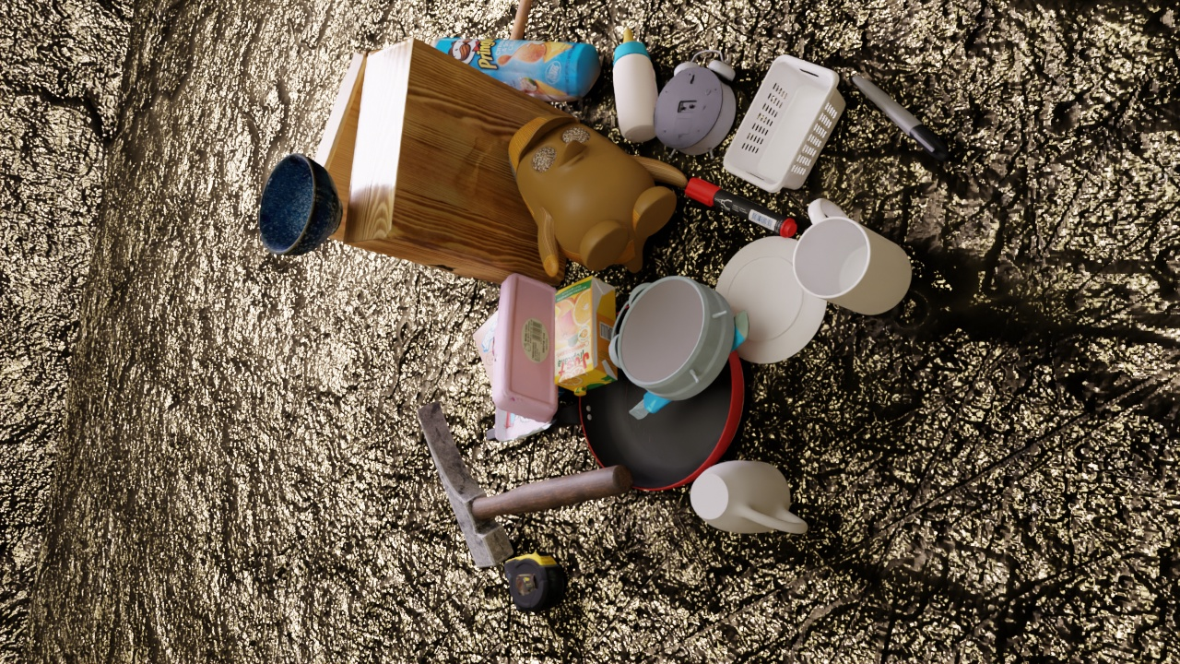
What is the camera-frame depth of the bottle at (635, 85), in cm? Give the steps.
Edges: (628, 27), (642, 142)
Actual size across the view ~ 14.0 cm
Size in pixels = sqrt((642 - 628)**2 + (142 - 27)**2) = 116 px
Focal length ~ 850 px
Distance = focal length * actual size / size in pixels = 850 * 14.0 / 116 = 102.6 cm
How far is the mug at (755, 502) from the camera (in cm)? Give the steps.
Edges: (690, 496), (790, 497)
Actual size across the view ~ 9.7 cm
Size in pixels = sqrt((790 - 690)**2 + (497 - 496)**2) = 100 px
Distance = focal length * actual size / size in pixels = 850 * 9.7 / 100 = 82.5 cm
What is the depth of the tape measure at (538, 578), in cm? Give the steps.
Edges: (505, 576), (565, 576)
Actual size across the view ~ 7.3 cm
Size in pixels = 565 - 505 = 60 px
Distance = focal length * actual size / size in pixels = 850 * 7.3 / 60 = 103.4 cm
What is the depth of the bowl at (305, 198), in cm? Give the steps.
Edges: (300, 154), (300, 255)
Actual size across the view ~ 11.4 cm
Size in pixels = 255 - 154 = 101 px
Distance = focal length * actual size / size in pixels = 850 * 11.4 / 101 = 95.9 cm
